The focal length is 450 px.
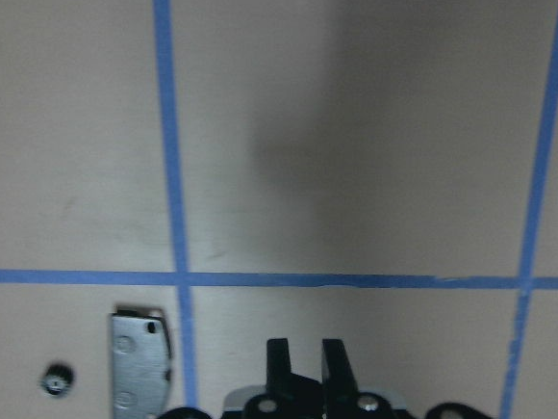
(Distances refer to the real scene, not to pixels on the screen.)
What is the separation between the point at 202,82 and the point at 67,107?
85 mm

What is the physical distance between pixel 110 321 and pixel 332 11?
24.8 cm

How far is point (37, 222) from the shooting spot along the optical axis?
0.293 m

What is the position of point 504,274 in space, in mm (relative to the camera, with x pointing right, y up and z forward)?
(159, -46, 319)

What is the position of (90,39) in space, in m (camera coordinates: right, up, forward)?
(-0.113, 0.102, 0.264)

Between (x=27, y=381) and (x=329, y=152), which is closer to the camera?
(x=329, y=152)

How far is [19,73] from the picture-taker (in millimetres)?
267

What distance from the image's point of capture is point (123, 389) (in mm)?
319

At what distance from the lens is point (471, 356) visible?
0.336 metres

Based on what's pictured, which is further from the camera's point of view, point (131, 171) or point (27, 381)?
point (27, 381)

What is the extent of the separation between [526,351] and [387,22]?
0.258m

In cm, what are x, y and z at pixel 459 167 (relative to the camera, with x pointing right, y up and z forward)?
(11.9, 2.8, 29.6)

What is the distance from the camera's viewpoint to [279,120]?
0.927 ft

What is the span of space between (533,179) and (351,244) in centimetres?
12.8

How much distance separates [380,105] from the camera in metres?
0.283

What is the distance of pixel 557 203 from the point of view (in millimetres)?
306

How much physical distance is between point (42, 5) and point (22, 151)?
0.294 feet

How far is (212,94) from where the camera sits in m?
0.276

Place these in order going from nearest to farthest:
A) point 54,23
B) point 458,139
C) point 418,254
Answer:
point 54,23, point 458,139, point 418,254

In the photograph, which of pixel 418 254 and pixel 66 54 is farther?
pixel 418 254

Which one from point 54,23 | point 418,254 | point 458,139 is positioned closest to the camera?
point 54,23

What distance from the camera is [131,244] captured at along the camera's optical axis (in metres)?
0.300

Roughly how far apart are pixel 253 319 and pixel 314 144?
0.431 ft
